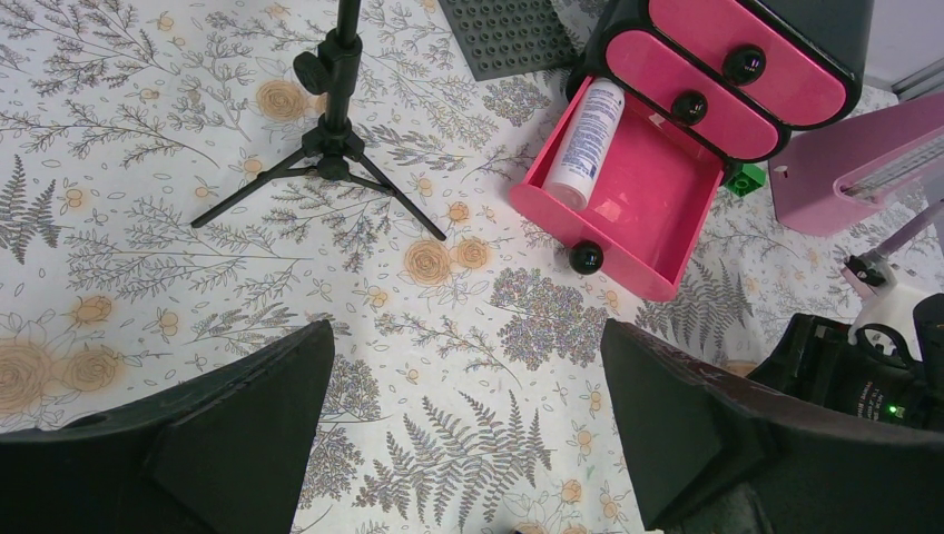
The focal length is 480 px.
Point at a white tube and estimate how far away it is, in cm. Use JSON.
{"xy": [568, 183], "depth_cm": 41.0}
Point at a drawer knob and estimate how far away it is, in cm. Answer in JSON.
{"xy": [745, 61], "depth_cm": 36.3}
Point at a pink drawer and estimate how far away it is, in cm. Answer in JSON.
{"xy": [643, 61], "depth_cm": 41.8}
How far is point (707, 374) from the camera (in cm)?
9.7
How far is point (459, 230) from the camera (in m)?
0.42
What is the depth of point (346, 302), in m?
0.37
